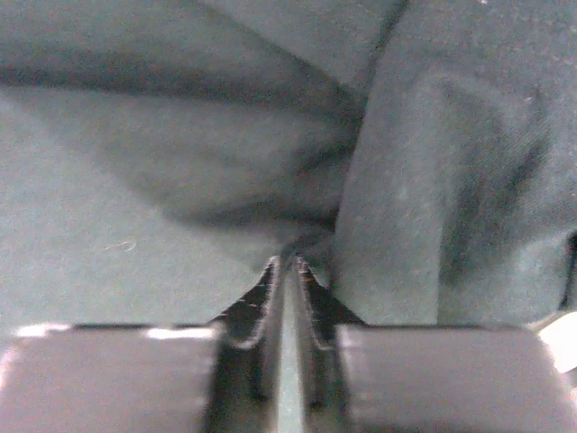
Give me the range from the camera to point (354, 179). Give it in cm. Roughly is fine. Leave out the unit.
12

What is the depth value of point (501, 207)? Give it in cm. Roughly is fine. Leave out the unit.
10

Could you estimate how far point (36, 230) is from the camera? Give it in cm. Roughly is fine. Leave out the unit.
19

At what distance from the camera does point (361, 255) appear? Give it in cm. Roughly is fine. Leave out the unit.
13

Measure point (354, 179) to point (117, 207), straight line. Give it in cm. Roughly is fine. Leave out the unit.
11

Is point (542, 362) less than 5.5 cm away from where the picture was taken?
Yes.

